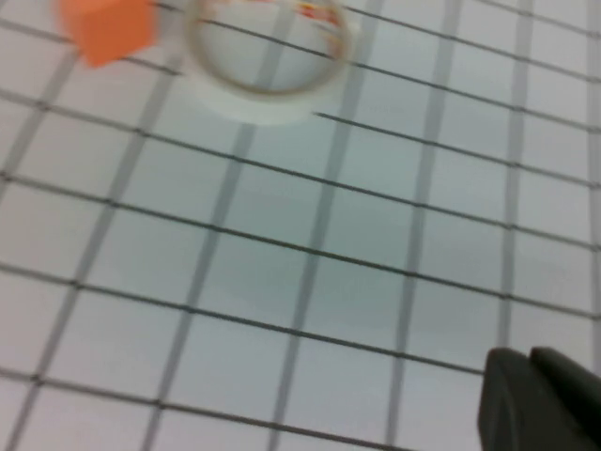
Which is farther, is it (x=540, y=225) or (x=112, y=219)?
(x=540, y=225)

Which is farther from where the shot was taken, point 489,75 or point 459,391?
point 489,75

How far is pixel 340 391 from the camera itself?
0.25 m

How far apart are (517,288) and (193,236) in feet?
0.53

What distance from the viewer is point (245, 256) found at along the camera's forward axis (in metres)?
0.26

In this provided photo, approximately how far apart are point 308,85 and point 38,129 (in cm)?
13.9

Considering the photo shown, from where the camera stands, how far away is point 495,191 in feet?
1.01

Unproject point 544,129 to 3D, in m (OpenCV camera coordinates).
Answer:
(0.146, -0.060, 0.333)

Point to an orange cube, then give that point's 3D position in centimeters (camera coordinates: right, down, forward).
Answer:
[106,28], at (-8.8, -9.6, 27.0)

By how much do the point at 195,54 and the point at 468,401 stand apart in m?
0.21

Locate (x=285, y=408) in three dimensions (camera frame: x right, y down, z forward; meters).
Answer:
(-0.003, 0.074, 0.240)

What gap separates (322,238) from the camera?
0.28m

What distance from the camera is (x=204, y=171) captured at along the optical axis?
278 mm

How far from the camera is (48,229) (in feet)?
0.83

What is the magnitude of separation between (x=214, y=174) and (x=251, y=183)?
18 mm

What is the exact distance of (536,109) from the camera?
33.8 centimetres

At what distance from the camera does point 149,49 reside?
30.1cm
